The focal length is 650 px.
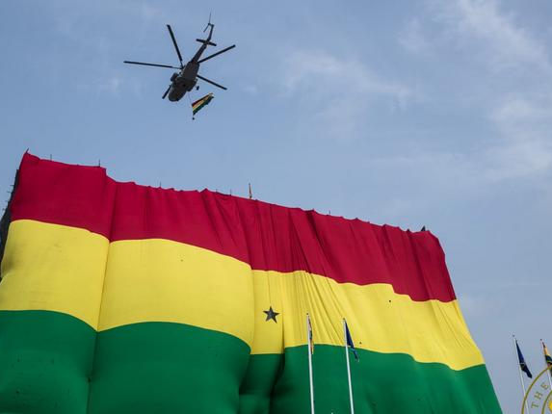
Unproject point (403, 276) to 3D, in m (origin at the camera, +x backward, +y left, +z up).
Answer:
(-36.44, -7.12, -3.92)

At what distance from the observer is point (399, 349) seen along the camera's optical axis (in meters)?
32.0

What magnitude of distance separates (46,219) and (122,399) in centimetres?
759

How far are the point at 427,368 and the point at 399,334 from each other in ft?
7.64

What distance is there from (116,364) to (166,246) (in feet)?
17.5

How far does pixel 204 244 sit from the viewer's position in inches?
1107

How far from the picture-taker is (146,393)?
2325 centimetres

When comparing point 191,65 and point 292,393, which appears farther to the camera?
point 191,65

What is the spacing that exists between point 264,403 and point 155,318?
21.1 ft

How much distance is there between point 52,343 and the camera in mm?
22572

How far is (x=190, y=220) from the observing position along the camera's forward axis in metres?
28.7

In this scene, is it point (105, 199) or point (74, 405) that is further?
point (105, 199)

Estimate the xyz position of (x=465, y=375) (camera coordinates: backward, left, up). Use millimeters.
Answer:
(-34709, -10110, -8959)

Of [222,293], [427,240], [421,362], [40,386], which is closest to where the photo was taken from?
[40,386]

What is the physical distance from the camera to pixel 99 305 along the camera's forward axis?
81.4ft

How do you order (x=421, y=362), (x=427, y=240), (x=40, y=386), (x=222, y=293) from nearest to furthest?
(x=40, y=386) → (x=222, y=293) → (x=421, y=362) → (x=427, y=240)

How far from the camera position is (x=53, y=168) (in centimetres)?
2709

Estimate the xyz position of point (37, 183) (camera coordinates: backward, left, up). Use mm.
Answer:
(-26243, 9734, 960)

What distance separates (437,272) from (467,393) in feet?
23.9

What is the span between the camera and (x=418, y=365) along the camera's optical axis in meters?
32.7

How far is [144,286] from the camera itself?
25.3m

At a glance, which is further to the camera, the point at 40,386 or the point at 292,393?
the point at 292,393

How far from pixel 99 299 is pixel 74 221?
337 centimetres
